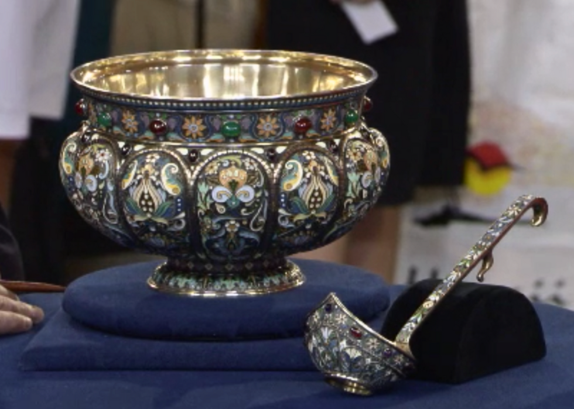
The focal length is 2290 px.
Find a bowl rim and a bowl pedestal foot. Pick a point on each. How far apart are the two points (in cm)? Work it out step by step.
Bowl rim: pixel (217, 55), depth ≈ 234.2 cm
Bowl pedestal foot: pixel (225, 278), depth ≈ 220.0 cm
Gap in the image plane ≈ 22.4 cm
Depth gap = 234.2 − 220.0 = 14.2 cm
Straight-line distance = √(gap in the image plane² + depth gap²) = √(22.4² + 14.2²) = 26.5 cm
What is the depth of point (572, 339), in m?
2.218
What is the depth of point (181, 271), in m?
2.212
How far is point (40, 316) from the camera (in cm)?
226.6
